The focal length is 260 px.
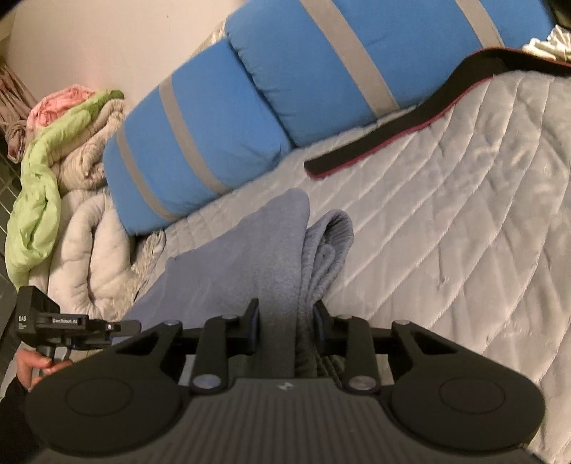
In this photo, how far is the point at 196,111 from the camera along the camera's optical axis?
49.4cm

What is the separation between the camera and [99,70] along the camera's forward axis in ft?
2.550

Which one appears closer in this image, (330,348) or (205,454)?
(205,454)

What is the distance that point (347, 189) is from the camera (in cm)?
33.2

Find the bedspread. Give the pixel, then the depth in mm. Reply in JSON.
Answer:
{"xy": [463, 214], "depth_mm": 188}

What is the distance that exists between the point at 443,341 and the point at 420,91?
390 millimetres

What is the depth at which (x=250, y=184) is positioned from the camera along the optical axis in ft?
1.803

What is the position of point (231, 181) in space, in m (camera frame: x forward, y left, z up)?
(0.567, 0.115, 0.132)

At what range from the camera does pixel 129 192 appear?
0.662 meters

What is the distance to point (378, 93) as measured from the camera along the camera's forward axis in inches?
13.69

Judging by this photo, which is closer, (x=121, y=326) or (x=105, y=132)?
(x=121, y=326)

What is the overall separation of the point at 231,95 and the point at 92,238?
0.596 m

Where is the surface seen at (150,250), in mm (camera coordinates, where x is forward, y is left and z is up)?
(690, 377, -28)

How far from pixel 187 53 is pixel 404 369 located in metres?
1.020

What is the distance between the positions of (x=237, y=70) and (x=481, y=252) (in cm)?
51.6

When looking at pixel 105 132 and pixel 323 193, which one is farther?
pixel 105 132

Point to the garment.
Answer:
[256,250]

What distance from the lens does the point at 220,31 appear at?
0.485 metres

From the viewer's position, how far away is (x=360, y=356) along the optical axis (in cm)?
6.7
